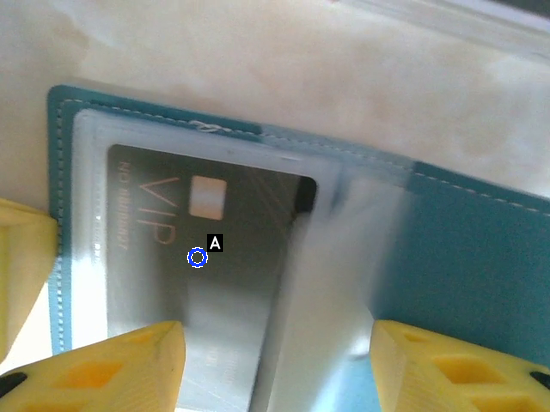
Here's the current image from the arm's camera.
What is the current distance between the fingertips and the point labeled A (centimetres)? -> around 3.1 cm
